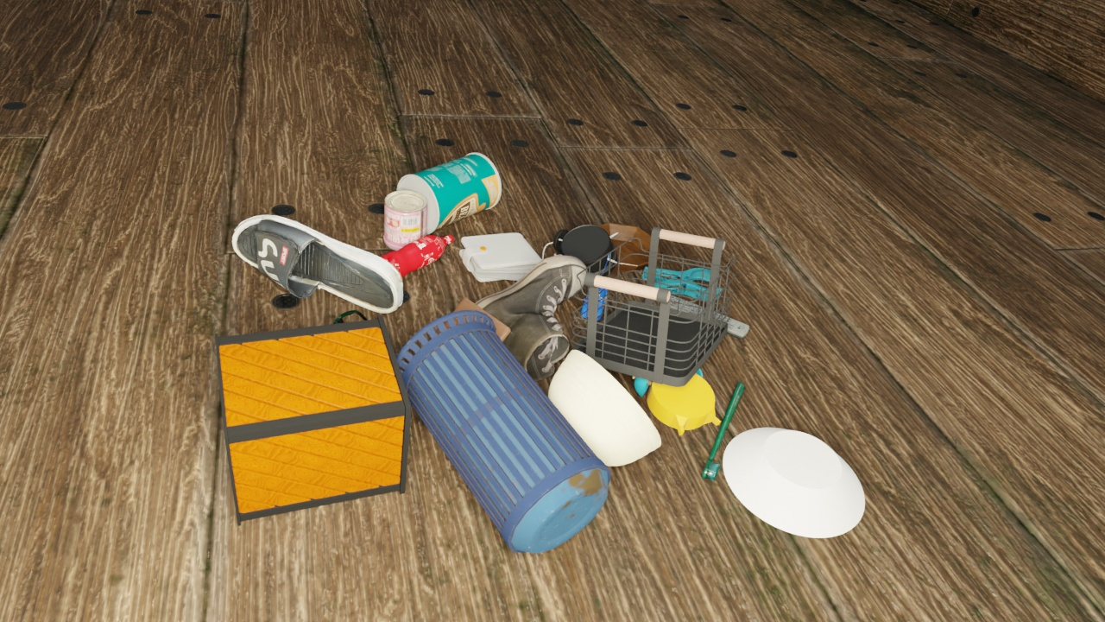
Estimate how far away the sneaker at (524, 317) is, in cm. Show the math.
Edges: (503, 342), (584, 285)
Actual size across the view ~ 13.5 cm
Size in the image = sqrt((584 - 503)**2 + (342 - 285)**2) = 99 px
Focal length ~ 790 px
Distance from the camera = focal length * actual size / size in the image = 790 * 13.5 / 99 = 107.7 cm
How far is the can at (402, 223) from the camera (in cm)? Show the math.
Edges: (398, 189), (398, 249)
Actual size across the view ~ 9.4 cm
Size in the image = 249 - 189 = 60 px
Distance from the camera = focal length * actual size / size in the image = 790 * 9.4 / 60 = 123.8 cm
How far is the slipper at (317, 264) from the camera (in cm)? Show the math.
Edges: (233, 233), (402, 304)
Actual size across the view ~ 25.2 cm
Size in the image = sqrt((402 - 233)**2 + (304 - 233)**2) = 183 px
Distance from the camera = focal length * actual size / size in the image = 790 * 25.2 / 183 = 108.8 cm
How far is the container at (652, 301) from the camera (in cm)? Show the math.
Edges: (572, 325), (749, 326)
Actual size across the view ~ 23.9 cm
Size in the image = sqrt((749 - 572)**2 + (326 - 325)**2) = 177 px
Distance from the camera = focal length * actual size / size in the image = 790 * 23.9 / 177 = 106.7 cm
